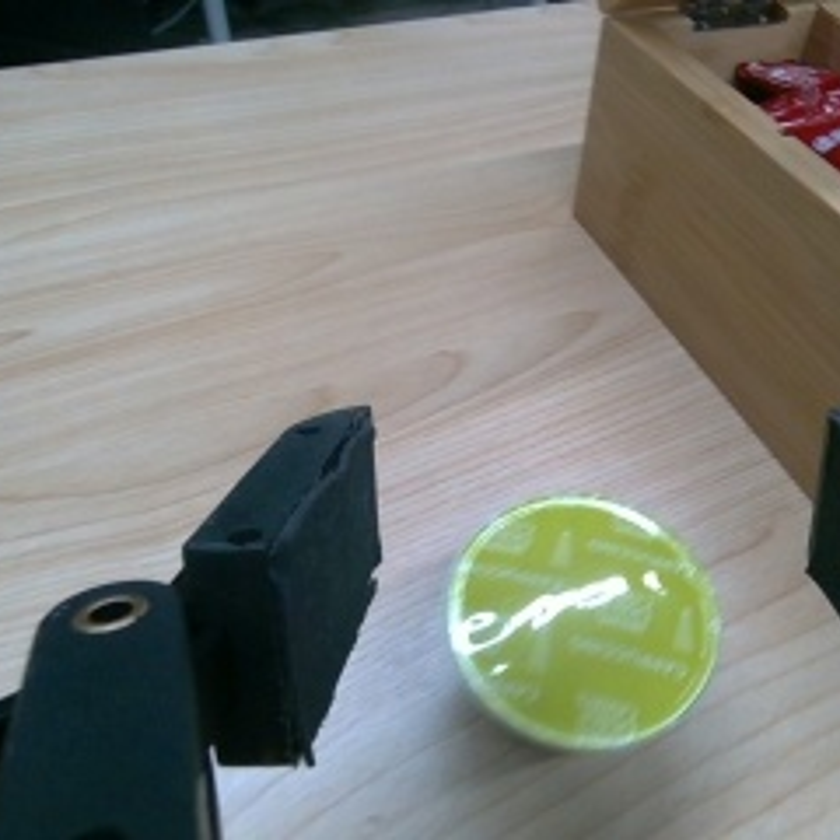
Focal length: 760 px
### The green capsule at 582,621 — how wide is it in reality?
Approx. 5.1 cm

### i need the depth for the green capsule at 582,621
Approx. 14.3 cm

